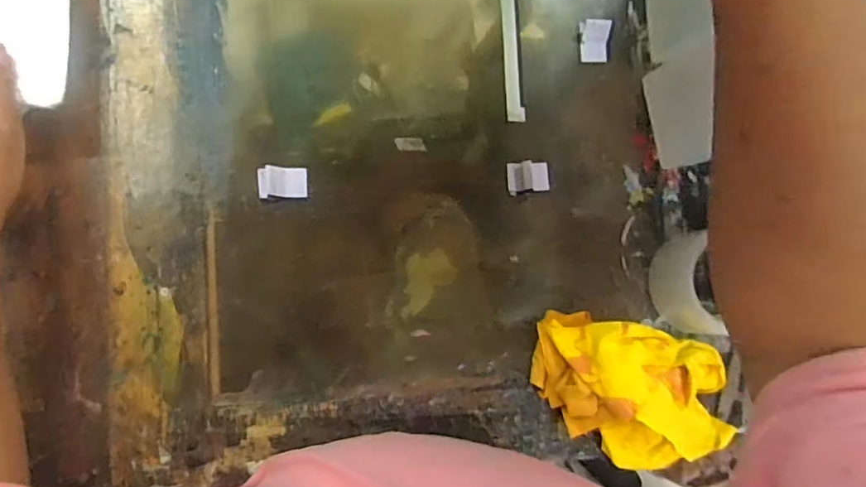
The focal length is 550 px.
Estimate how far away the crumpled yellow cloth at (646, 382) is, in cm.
50.1
